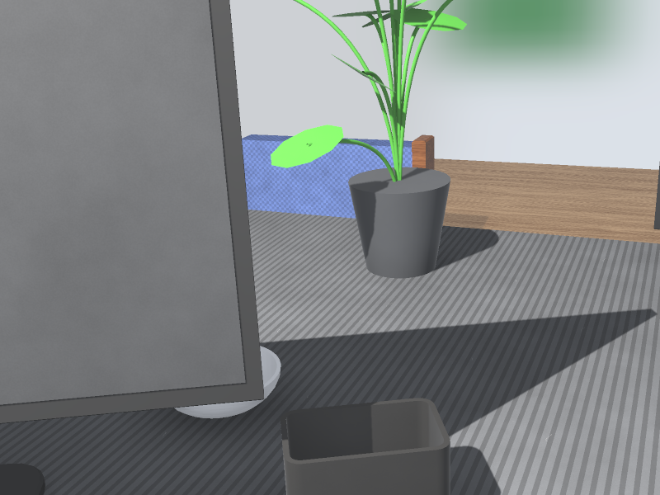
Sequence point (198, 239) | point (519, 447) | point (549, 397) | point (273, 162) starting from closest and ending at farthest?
point (198, 239) < point (519, 447) < point (549, 397) < point (273, 162)

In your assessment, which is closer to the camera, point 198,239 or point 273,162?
point 198,239

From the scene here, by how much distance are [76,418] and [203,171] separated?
293 mm

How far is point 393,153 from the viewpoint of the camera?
80.8 cm

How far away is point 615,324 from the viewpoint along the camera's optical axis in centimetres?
69.2

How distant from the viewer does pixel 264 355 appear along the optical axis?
62.1cm

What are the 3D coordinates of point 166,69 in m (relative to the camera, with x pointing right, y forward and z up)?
(-0.074, 0.365, 0.081)

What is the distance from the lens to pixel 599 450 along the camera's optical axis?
521 mm

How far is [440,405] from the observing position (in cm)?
58.2

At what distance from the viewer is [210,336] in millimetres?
410

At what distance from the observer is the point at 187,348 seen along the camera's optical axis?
0.41 m

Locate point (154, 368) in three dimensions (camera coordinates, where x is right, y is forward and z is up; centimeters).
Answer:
(-9.0, 41.3, -6.2)

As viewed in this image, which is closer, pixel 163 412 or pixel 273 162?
pixel 163 412

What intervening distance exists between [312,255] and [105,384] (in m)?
0.49

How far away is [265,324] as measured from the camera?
0.73 m

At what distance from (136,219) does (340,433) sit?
19.0 cm

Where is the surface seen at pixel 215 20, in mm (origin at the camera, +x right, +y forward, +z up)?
(-51, 360, 102)

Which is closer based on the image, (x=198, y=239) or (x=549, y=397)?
(x=198, y=239)

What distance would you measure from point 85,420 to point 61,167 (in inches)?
10.77

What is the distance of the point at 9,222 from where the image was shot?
0.38m

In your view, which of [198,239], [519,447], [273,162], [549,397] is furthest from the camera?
[273,162]

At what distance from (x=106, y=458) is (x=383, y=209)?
14.30 inches

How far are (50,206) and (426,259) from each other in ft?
1.62
